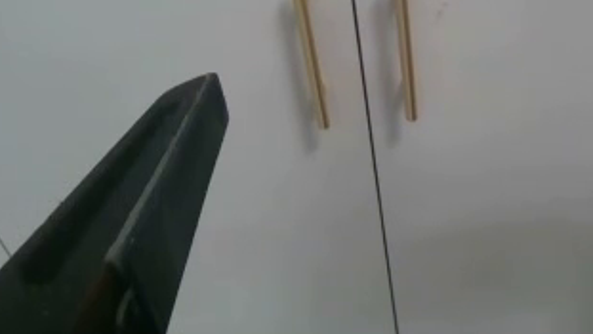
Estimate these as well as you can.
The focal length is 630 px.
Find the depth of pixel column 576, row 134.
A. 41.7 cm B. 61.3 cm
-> B
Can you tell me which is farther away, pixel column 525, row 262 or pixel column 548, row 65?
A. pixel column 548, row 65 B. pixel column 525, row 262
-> B
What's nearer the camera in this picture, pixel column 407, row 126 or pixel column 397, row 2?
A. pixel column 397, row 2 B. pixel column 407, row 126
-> A
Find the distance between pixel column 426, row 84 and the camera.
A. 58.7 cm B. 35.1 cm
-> A
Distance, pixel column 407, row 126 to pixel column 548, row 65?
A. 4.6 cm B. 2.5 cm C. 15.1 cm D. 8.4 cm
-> C
